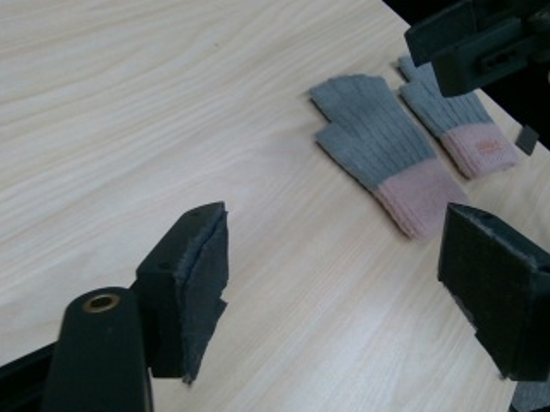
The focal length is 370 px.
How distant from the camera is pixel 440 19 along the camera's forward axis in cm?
21.3

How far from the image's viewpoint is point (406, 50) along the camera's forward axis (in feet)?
1.331

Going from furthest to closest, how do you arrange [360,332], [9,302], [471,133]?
[471,133], [360,332], [9,302]

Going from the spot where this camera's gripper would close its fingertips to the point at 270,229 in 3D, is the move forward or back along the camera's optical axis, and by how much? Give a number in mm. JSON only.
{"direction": "forward", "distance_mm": 140}

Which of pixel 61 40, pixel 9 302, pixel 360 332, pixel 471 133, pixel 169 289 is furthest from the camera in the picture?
pixel 471 133

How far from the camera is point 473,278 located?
0.083 m

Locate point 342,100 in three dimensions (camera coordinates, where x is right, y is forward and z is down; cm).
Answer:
(5.9, 31.9, -9.2)

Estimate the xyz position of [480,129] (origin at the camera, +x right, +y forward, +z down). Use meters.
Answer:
(0.202, 0.352, -0.075)

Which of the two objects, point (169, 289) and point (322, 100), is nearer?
point (169, 289)

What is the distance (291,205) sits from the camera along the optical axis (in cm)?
26.6

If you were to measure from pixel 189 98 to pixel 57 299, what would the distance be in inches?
6.35

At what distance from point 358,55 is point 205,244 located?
0.345 metres

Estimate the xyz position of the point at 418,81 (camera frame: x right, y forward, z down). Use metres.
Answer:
(0.146, 0.367, -0.126)

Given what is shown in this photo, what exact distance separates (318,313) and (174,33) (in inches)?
9.77

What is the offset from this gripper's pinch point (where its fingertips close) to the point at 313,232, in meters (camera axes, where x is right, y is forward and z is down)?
(0.009, 0.149, 0.011)

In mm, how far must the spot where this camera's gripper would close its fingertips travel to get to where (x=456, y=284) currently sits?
37

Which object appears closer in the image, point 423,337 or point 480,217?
point 480,217

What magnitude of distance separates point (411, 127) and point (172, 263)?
304 millimetres

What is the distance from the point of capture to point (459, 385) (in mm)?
239

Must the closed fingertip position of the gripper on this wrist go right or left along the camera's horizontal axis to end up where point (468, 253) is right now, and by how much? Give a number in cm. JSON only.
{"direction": "right", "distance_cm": 2.8}

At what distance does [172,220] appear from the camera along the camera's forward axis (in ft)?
0.775

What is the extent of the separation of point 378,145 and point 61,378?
0.286 m

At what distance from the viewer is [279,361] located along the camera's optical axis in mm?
215

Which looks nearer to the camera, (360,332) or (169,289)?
(169,289)

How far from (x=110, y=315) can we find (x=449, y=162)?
34.2cm

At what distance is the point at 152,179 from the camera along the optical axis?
0.245 m

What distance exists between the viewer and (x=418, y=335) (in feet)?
0.811
